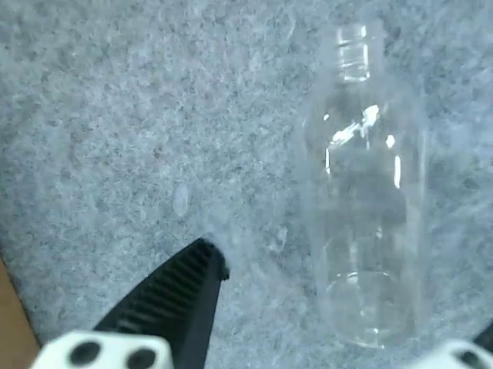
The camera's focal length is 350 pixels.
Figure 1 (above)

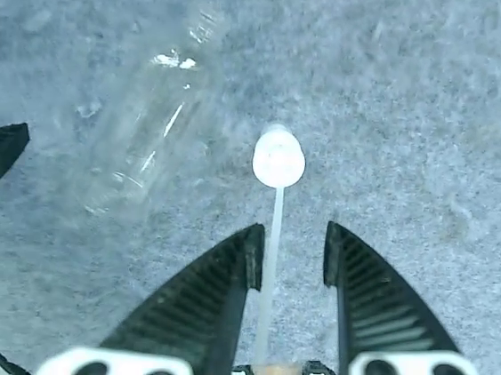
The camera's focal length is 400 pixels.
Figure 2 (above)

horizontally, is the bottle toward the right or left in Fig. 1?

Right

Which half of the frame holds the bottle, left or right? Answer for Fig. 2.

Left

